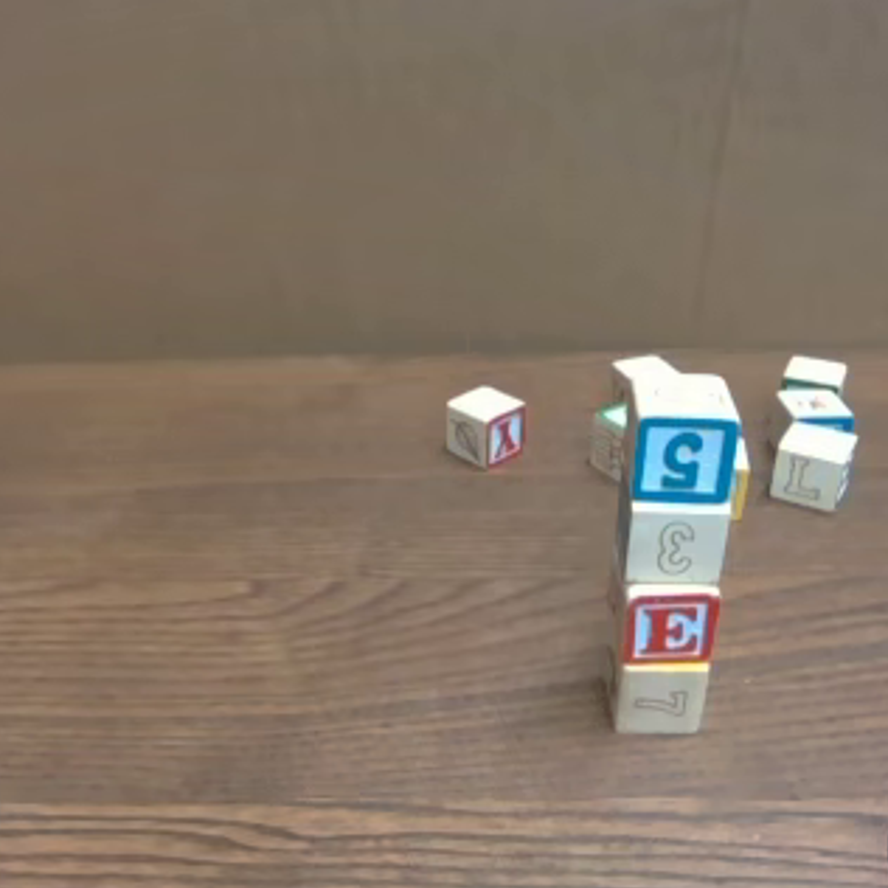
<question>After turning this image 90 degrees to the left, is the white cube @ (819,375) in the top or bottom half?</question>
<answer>top</answer>
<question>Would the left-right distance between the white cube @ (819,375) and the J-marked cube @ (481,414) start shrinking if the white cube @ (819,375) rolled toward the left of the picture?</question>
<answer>yes</answer>
